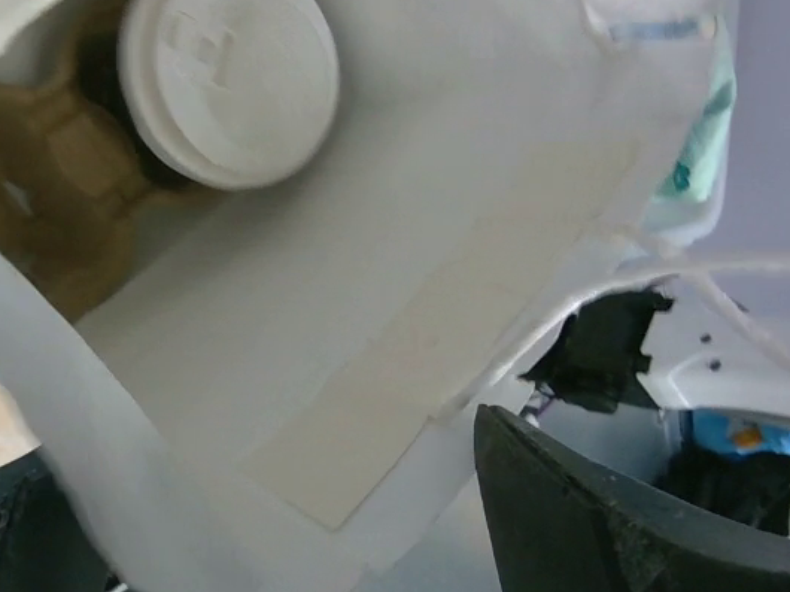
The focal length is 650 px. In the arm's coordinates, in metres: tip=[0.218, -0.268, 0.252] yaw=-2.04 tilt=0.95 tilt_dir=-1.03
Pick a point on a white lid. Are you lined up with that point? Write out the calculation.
White lid: at (227, 42)
Spot straight below the gripper: (30, 328)
Offset right in the picture ≈ 0.040 m
Offset up in the picture ≈ 0.118 m
Picture right, in the arm's axes = (cos(yaw), sin(yaw)) = (cos(-2.04), sin(-2.04)) = (-0.452, -0.892)
Picture up, in the arm's axes = (-sin(yaw), cos(yaw)) = (0.892, -0.452)
Move = offset right × picture right + offset up × picture up = 0.040 × (-0.452, -0.892) + 0.118 × (0.892, -0.452) = (0.087, -0.089) m
Target = tip + move = (0.218, -0.268) + (0.087, -0.089) = (0.305, -0.357) m
Length of the move = √(0.087² + (-0.089)²) = 0.124 m
Lined up (within 0.02 m)? 0.124 ≥ 0.02, so no
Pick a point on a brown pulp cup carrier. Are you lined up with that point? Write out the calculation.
Brown pulp cup carrier: at (42, 160)
Spot straight below the gripper: (30, 328)
Offset right in the picture ≈ -0.012 m
Offset up in the picture ≈ 0.077 m
Picture right, in the arm's axes = (cos(yaw), sin(yaw)) = (cos(-2.04), sin(-2.04)) = (-0.452, -0.892)
Picture up, in the arm's axes = (-sin(yaw), cos(yaw)) = (0.892, -0.452)
Move = offset right × picture right + offset up × picture up = -0.012 × (-0.452, -0.892) + 0.077 × (0.892, -0.452) = (0.074, -0.024) m
Target = tip + move = (0.218, -0.268) + (0.074, -0.024) = (0.292, -0.292) m
Length of the move = √(0.074² + (-0.024)²) = 0.078 m
Lined up (within 0.02 m)? 0.078 ≥ 0.02, so no
